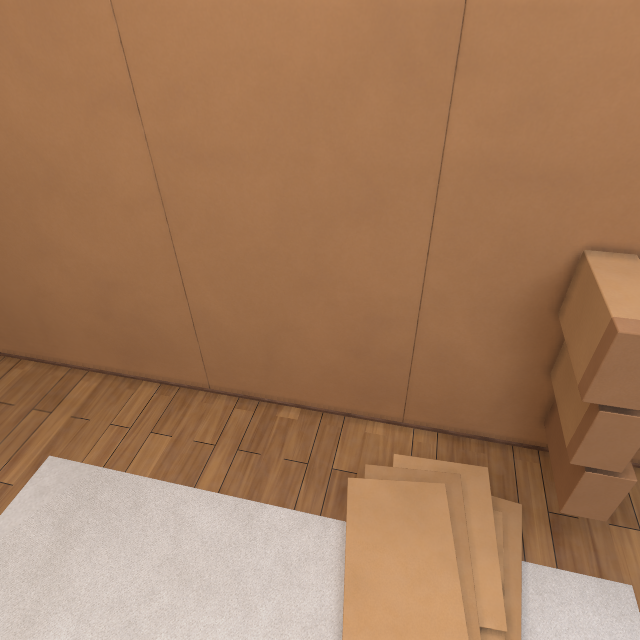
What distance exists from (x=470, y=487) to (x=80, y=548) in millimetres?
1400

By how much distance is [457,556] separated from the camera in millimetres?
1456

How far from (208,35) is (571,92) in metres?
0.915

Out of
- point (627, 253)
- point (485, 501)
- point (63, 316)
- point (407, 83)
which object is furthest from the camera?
point (63, 316)

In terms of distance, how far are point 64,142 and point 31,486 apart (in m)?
1.289

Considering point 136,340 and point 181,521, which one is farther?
point 136,340

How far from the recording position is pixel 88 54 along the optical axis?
49.99 inches

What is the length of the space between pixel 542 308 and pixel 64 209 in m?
1.703

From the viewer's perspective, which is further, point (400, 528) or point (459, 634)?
point (400, 528)

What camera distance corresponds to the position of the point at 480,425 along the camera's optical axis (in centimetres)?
182.6

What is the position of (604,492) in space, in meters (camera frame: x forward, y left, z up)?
(1.345, -0.856, -0.519)

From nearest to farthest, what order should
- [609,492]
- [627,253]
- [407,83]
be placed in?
[407,83], [627,253], [609,492]

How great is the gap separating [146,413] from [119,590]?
740 mm

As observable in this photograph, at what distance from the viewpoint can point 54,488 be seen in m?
1.726

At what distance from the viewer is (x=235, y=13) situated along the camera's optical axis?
112.0cm

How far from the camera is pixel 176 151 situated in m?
1.391

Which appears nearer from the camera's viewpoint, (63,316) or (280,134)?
(280,134)

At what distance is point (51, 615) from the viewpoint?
138.8 centimetres

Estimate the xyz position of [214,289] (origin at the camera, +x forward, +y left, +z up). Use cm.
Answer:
(171.0, 40.4, 11.7)

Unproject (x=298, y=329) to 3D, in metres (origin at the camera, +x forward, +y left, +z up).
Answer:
(1.735, 0.083, -0.037)

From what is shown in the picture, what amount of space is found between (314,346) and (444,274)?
0.595 meters

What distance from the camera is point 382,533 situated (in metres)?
1.511

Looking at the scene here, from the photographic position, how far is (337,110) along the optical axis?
1.205m
